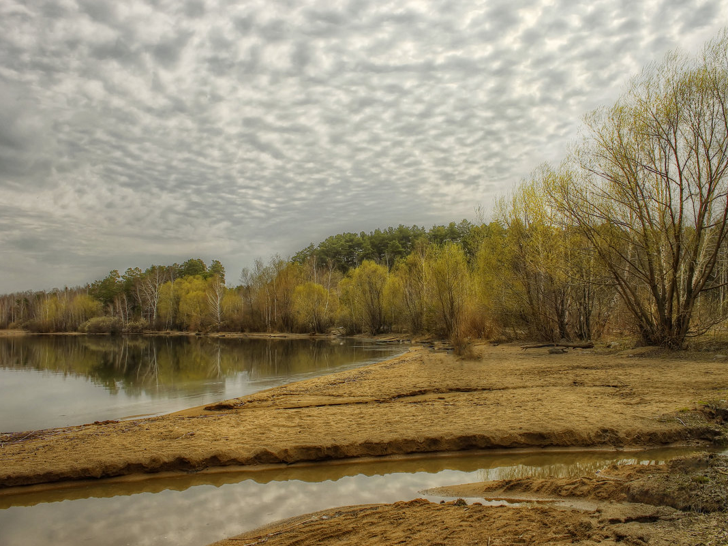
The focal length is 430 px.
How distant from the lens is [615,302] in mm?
22903

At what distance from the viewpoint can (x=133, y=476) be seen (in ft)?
22.0

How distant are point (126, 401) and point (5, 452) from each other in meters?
6.84

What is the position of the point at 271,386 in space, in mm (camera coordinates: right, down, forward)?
(-3516, 4311, 16504)

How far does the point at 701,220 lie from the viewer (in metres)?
15.7

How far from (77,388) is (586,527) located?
65.2 feet

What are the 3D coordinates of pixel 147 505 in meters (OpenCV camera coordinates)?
(-2.88, 3.10, 5.78)

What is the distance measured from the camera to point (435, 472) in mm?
6321

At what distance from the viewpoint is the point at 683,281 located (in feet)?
57.1

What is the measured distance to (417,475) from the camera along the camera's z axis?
623 cm

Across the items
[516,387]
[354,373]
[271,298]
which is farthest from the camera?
[271,298]

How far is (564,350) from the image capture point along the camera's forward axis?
2016 centimetres

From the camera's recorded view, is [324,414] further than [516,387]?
No

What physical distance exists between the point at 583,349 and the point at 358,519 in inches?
751

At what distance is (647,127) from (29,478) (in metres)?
20.8

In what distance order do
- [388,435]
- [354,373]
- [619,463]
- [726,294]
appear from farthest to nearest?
1. [726,294]
2. [354,373]
3. [388,435]
4. [619,463]

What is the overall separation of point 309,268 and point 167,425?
66759 millimetres

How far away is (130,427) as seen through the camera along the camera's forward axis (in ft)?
31.5

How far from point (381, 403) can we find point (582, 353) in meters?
12.3

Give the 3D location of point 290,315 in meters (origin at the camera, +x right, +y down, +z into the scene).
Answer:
(-10.67, 6.17, 63.10)

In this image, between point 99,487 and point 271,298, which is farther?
point 271,298

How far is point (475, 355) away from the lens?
19421 mm

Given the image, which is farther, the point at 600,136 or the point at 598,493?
the point at 600,136
